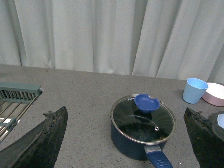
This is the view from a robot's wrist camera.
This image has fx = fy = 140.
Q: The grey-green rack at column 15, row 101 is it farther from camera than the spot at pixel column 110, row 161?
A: yes
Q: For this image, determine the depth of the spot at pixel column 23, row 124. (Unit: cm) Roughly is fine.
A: about 43 cm
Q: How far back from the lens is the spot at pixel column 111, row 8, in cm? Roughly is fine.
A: about 56 cm
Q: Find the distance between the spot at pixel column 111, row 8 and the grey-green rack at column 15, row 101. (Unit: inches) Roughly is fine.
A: about 22 in
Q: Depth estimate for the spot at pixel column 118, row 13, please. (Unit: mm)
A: about 559 mm
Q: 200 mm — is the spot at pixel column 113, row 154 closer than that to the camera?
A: no
